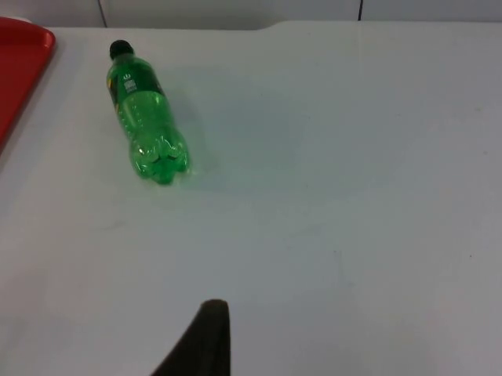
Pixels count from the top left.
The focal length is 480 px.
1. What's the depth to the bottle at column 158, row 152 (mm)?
Looks like 500 mm.
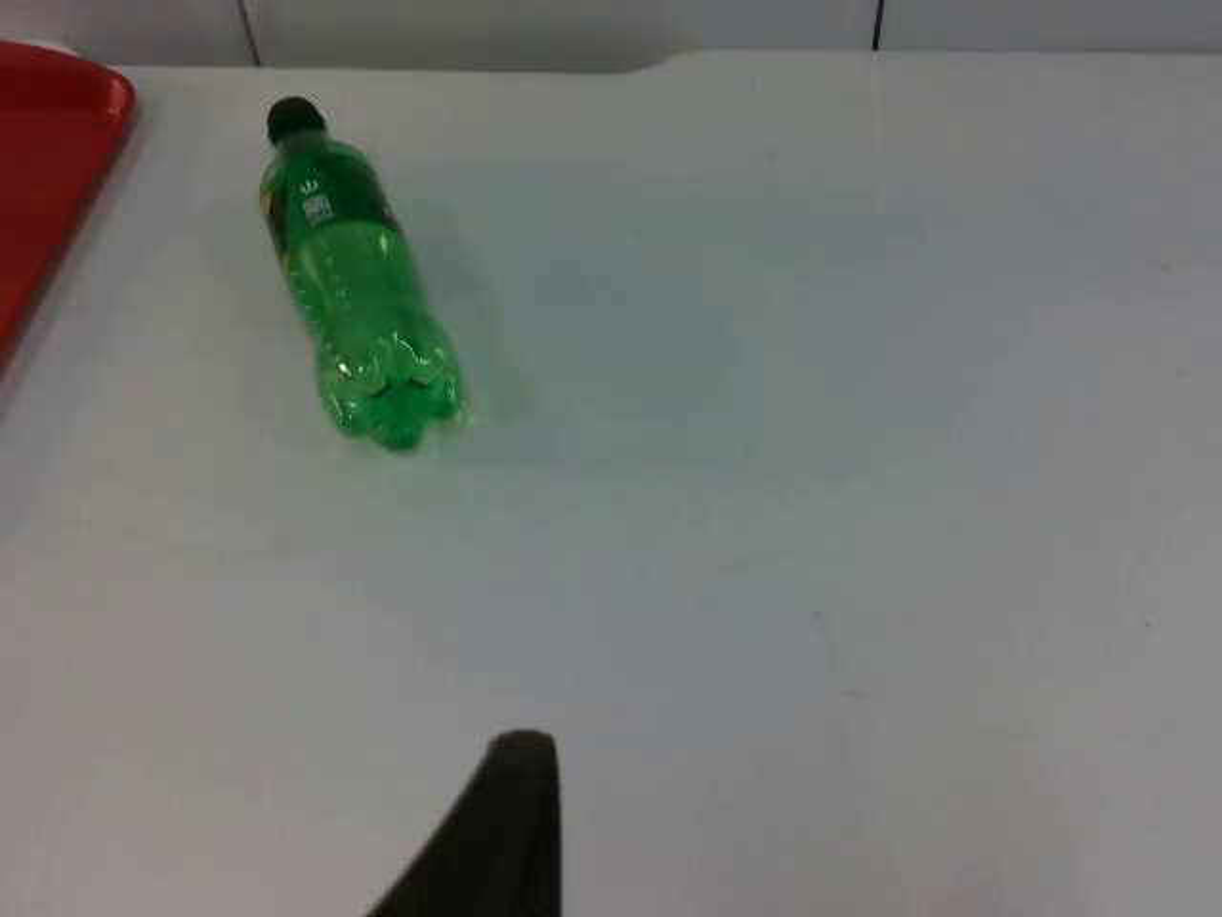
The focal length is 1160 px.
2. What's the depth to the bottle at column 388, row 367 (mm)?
Looks like 500 mm.
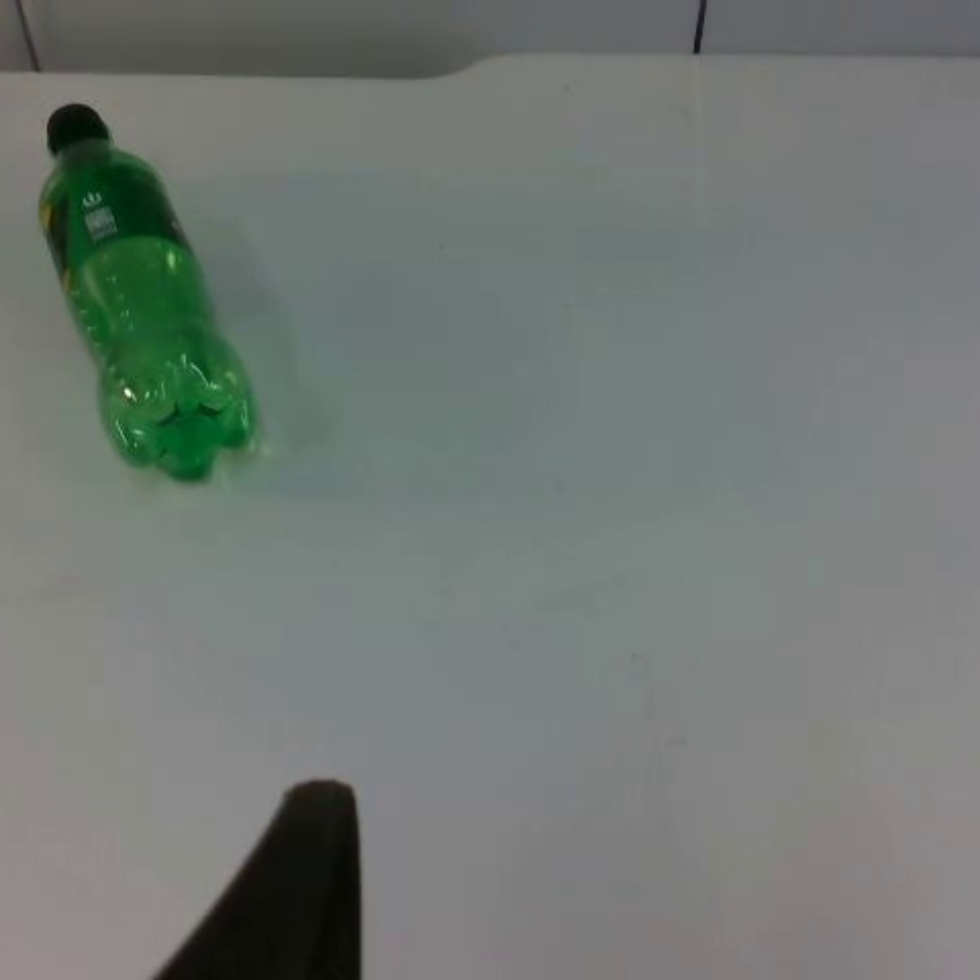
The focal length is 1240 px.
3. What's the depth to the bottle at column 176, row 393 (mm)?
Looks like 500 mm.
